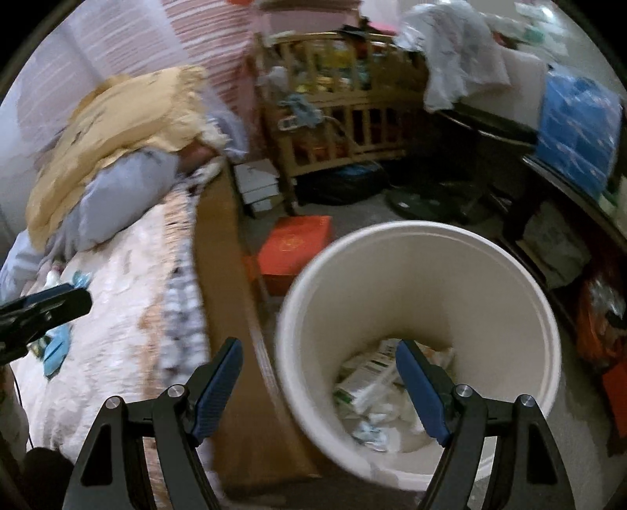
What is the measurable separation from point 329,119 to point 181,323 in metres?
0.95

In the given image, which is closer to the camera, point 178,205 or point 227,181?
point 178,205

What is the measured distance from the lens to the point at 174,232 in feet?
1.00

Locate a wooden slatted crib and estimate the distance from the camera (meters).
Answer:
(345, 118), 0.847 meters

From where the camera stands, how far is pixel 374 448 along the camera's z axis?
29.5 centimetres

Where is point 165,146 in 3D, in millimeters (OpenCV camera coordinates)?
(-281, -247, 341)

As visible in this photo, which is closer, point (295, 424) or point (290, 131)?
point (295, 424)

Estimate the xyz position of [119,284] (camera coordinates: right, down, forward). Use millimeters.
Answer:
(-295, 10, 276)

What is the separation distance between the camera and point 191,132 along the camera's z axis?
35.5 cm

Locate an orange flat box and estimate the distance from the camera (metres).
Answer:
(298, 247), 0.794 metres

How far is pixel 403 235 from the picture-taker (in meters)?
0.26

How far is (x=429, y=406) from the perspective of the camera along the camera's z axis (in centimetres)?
6.8

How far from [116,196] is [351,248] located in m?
0.44

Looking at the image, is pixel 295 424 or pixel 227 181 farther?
pixel 227 181

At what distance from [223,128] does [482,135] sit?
3.093 ft

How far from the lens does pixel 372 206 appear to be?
3.586 feet

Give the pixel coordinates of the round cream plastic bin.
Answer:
(415,251)

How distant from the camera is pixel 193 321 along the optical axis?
0.625 ft

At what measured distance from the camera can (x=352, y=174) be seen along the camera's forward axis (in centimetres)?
101.9

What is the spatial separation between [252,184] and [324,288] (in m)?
0.94
